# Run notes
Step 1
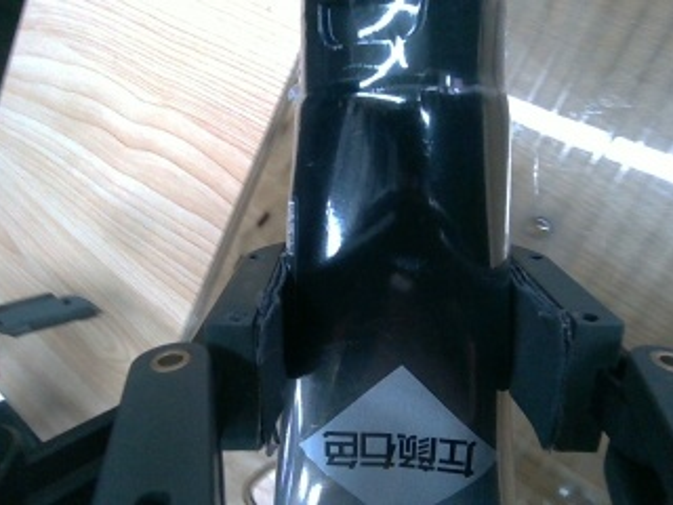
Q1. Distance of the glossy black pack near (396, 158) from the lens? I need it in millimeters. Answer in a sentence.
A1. It's 76mm away.

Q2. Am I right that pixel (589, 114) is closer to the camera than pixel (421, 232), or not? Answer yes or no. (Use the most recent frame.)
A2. no

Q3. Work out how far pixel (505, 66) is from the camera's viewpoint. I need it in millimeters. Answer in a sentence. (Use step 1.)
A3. The depth is 173mm.

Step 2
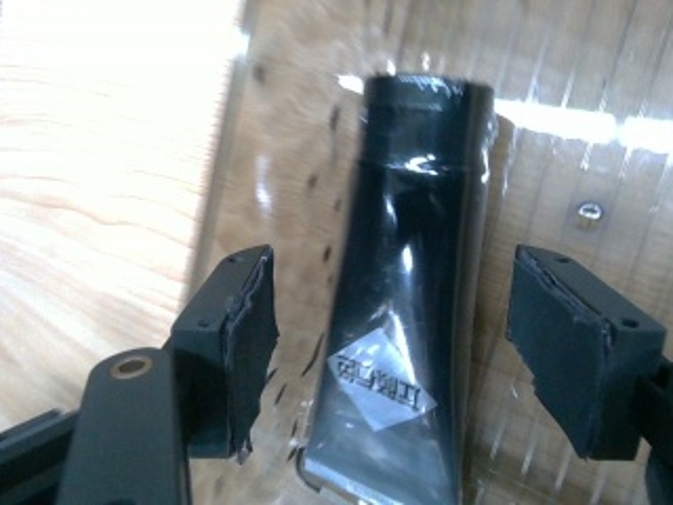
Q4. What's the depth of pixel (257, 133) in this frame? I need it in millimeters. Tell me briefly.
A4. 187mm, roughly.

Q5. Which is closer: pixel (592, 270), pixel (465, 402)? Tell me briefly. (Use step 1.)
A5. Should be pixel (465, 402).

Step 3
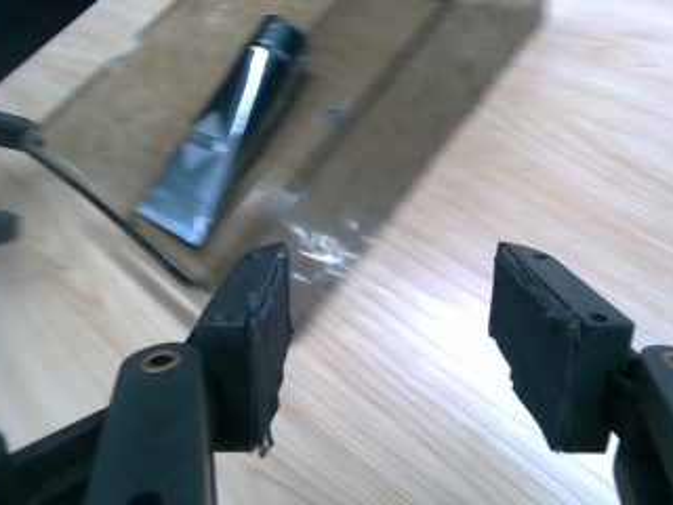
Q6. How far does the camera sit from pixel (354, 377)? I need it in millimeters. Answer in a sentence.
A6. That's 206mm.

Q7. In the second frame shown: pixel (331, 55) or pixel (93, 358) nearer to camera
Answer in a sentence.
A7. Pixel (331, 55) is nearer the lens.

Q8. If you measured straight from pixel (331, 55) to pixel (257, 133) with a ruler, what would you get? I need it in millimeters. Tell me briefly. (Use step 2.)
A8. Around 43mm.

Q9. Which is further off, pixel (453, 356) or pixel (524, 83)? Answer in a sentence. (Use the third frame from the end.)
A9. Pixel (524, 83) is more distant.

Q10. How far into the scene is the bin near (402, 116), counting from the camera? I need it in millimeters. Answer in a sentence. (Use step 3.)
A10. I'd say 268mm.

